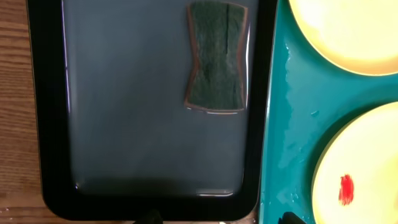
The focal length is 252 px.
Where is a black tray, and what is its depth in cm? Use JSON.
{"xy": [45, 111], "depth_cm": 20.2}
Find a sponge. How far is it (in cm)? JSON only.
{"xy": [217, 58], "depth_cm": 21.5}
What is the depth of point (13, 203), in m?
0.249
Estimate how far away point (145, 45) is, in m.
0.226
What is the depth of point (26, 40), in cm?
21.9
